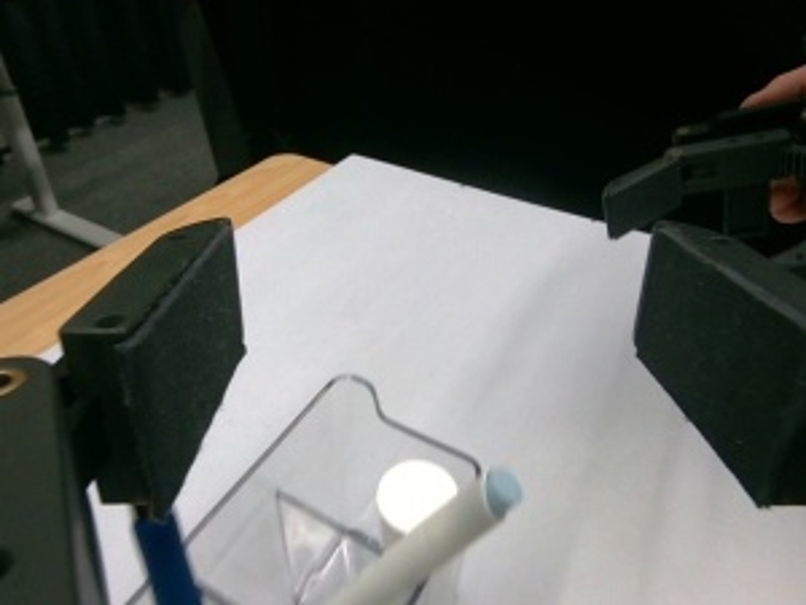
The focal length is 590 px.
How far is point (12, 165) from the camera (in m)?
2.073
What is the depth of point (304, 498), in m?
0.220
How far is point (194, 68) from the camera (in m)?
1.459
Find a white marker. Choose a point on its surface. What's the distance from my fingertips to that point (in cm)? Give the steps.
Where the fingertips would meet: pixel (423, 257), depth ≈ 10.8 cm
White marker: pixel (474, 512), depth ≈ 15.3 cm
Ahead = object depth − fingertip depth = 15.3 − 10.8 = 4.5 cm
Right of the fingertips ≈ 1.5 cm
Down from the fingertips ≈ 6.5 cm
Total distance = √(ahead² + right² + down²) = √(4.5² + 1.5² + 6.5²) = 8.0 cm
